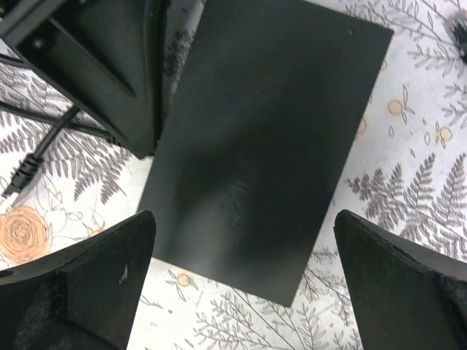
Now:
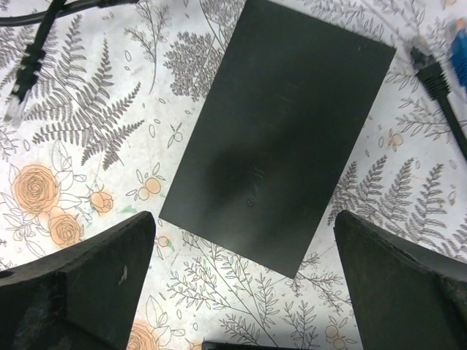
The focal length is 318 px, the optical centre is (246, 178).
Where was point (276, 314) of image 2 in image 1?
[325, 348]
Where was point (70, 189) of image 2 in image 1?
[64, 230]
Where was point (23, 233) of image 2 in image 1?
hidden
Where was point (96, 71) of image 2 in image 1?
hidden
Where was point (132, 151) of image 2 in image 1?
[134, 178]
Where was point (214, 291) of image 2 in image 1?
[251, 331]
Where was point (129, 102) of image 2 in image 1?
hidden
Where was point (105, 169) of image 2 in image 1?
[103, 203]
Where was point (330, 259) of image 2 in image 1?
hidden
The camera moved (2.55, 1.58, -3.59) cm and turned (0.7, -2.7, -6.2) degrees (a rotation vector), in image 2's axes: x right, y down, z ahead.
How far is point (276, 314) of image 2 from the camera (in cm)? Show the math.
Match in image 1: (325, 348)
Lens distortion: small
With the camera's turn undone = (325, 348) rotated by (-0.7, 2.7, 6.2) degrees = (322, 364)
Parallax in y = 364 - 314 = 50 px
Pixels from centre = 364 - 178 = 186 px
Depth = (focal length · move down - pixels from centre · move ahead) / parallax = (318 · 1.58 - 186 · (-3.59)) / 50 = (502.44 - (-667.74)) / 50 = 1170.18 / 50 = 23.4 cm
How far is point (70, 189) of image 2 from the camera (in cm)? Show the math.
Match in image 1: (64, 230)
Lens distortion: small
With the camera's turn undone = (64, 230) rotated by (-0.7, 2.7, 6.2) degrees = (78, 214)
Parallax in y = 214 - 189 = 25 px
Pixels from centre = 214 - 178 = 36 px
Depth = (focal length · move down - pixels from centre · move ahead) / parallax = (318 · 1.58 - 36 · (-3.59)) / 25 = (502.44 - (-129.24)) / 25 = 631.68 / 25 = 25.3 cm
